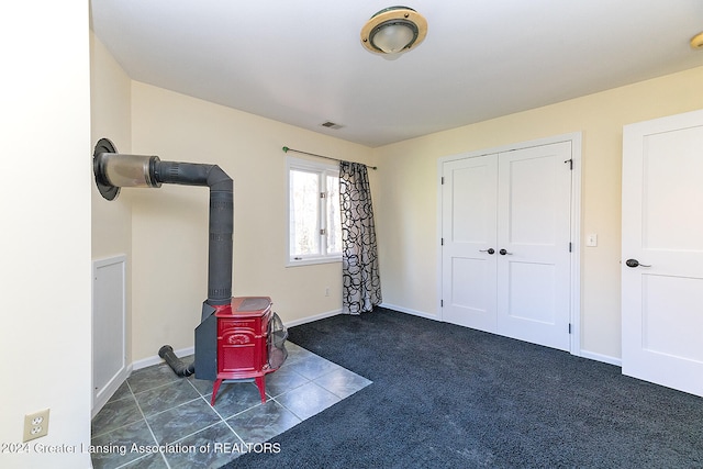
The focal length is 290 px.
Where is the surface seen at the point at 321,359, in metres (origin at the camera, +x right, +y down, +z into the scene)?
(-0.28, 1.17, 2.74)

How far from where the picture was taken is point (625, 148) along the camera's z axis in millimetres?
2432

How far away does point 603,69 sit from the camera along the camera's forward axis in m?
2.31

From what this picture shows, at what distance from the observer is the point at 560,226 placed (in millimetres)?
2938

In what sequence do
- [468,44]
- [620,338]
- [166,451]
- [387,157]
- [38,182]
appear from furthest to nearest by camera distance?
[387,157] → [620,338] → [468,44] → [166,451] → [38,182]

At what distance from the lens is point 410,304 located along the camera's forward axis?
424cm

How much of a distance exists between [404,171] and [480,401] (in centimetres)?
301

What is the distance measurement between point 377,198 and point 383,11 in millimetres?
3092

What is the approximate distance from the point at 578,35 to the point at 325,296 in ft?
11.5

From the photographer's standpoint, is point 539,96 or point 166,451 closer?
point 166,451

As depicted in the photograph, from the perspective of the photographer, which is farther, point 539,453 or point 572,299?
point 572,299

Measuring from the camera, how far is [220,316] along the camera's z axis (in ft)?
6.49

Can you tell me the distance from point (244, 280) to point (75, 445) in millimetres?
1933

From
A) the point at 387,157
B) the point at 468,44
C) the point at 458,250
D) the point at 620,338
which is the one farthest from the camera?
the point at 387,157

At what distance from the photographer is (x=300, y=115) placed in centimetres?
328

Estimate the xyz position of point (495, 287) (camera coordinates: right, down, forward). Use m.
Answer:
(1.67, 0.61, 3.40)

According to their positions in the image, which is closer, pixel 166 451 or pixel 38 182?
pixel 38 182

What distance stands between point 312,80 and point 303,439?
2.60 metres

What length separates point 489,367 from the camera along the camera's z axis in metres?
2.61

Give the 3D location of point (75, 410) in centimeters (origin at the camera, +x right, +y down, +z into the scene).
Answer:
(-124, 79, 132)

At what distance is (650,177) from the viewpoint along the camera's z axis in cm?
234

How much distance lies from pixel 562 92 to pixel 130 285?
4183 millimetres

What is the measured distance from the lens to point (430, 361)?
272cm
